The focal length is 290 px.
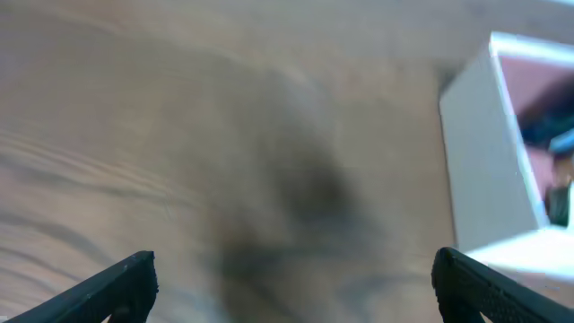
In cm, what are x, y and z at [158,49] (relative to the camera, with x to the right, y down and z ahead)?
(-15.5, -13.3, 34.2)

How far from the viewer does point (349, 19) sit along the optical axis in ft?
1.340

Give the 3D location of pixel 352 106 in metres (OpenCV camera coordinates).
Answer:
(0.072, -0.063, 0.332)

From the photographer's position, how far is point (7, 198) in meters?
0.244

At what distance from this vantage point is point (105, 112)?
0.294 m

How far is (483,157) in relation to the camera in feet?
0.808

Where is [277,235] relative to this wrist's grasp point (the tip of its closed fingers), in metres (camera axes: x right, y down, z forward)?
(-0.009, 0.030, 0.158)

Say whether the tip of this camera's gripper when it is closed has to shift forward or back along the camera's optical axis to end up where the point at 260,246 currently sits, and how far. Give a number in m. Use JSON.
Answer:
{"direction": "forward", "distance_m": 0.152}

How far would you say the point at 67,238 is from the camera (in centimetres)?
23.4

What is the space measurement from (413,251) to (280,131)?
0.171 meters

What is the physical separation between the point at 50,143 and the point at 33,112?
4.4 centimetres

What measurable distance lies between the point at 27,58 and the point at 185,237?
0.275 meters

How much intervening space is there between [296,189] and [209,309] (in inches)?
4.83

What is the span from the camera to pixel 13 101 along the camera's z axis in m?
0.288

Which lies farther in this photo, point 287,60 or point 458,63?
point 458,63

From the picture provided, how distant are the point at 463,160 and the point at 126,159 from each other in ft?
1.049

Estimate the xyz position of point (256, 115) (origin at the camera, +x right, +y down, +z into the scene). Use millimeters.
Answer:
(-35, -50, 312)

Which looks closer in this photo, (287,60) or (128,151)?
(128,151)

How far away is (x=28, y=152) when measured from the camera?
265mm

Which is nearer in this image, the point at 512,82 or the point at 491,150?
the point at 491,150

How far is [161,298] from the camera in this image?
0.221m

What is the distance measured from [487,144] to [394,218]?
10.1cm

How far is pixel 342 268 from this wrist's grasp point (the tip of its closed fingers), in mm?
167

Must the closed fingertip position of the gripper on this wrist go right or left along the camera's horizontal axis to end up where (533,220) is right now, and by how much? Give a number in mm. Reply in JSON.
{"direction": "right", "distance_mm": 161}

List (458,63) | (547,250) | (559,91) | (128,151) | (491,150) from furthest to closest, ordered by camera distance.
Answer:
(458,63) → (559,91) → (128,151) → (491,150) → (547,250)

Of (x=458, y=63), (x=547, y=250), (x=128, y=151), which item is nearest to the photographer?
(x=547, y=250)

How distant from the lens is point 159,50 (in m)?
0.342
